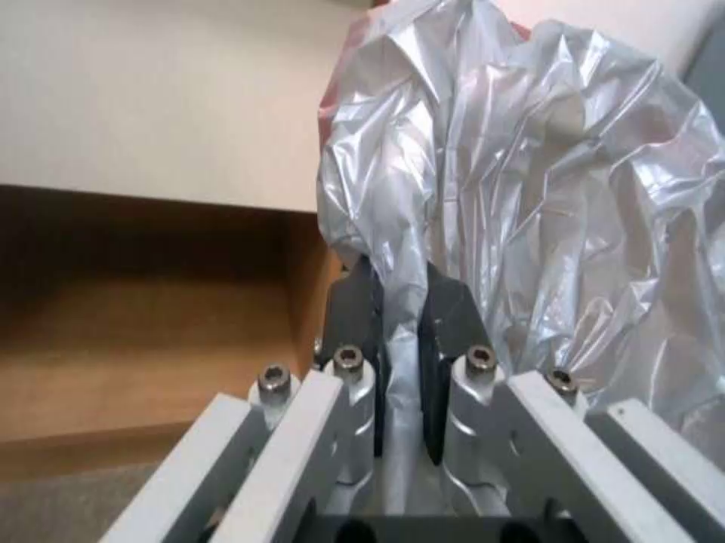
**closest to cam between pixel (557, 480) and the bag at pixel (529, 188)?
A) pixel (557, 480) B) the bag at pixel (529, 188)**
A

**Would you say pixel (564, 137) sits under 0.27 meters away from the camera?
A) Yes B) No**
A

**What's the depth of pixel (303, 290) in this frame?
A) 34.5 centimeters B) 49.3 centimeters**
B

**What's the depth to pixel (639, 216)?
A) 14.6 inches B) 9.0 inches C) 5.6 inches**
C

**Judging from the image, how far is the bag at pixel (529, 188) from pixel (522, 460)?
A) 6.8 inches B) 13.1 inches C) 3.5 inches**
C

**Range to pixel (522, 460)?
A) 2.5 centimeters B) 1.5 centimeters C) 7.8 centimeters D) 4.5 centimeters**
C

